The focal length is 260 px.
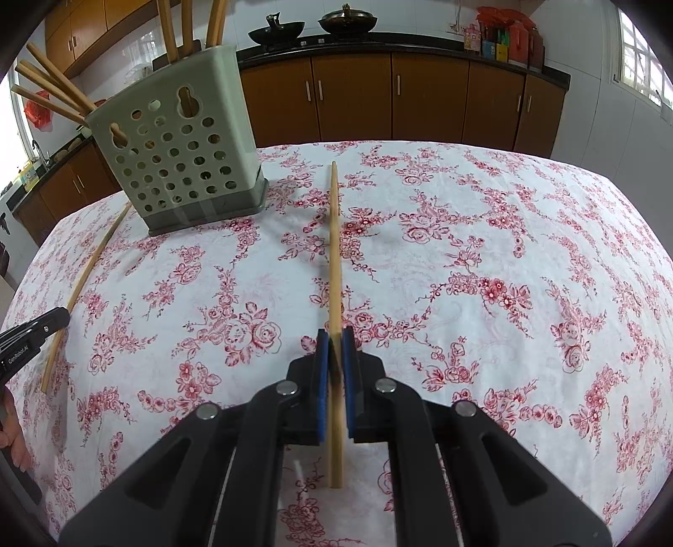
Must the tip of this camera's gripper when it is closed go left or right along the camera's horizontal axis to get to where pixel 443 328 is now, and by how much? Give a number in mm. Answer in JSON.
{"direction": "right", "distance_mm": 57}

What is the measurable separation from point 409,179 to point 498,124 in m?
1.423

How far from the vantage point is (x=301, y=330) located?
137 millimetres

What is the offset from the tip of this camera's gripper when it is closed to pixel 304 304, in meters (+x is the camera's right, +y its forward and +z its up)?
(-0.019, 0.018, 0.019)

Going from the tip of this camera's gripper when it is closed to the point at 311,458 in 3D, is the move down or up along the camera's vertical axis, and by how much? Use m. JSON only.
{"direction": "down", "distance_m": 0.045}

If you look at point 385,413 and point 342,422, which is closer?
point 385,413

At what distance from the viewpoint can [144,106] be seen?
0.377 feet

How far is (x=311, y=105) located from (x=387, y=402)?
52.74 inches

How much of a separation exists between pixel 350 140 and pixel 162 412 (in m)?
1.383

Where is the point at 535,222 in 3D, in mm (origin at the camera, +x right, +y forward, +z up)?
(184, 181, 48)

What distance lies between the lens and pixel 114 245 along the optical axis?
8.35 inches

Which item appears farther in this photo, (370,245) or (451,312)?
(370,245)

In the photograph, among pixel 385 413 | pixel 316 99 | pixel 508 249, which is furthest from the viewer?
pixel 316 99

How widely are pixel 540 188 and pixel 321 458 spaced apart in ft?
1.100

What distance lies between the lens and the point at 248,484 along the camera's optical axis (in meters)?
0.042

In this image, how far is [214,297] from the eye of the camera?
155 mm

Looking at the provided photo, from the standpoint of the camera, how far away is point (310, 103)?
1.067m

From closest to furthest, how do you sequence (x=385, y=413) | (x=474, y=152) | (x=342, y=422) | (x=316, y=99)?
1. (x=385, y=413)
2. (x=342, y=422)
3. (x=474, y=152)
4. (x=316, y=99)

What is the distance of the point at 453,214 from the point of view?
192mm

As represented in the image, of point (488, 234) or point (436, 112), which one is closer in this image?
point (488, 234)

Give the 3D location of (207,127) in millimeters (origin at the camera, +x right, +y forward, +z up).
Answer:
(-91, 146, 104)

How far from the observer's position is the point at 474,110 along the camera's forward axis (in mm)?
1037

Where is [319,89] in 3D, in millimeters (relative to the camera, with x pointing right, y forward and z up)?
(-74, 1010, 891)

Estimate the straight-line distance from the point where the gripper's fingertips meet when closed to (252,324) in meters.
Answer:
0.051

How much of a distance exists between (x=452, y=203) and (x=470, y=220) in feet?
0.082

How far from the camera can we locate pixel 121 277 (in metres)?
0.178

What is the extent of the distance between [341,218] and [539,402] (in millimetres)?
184
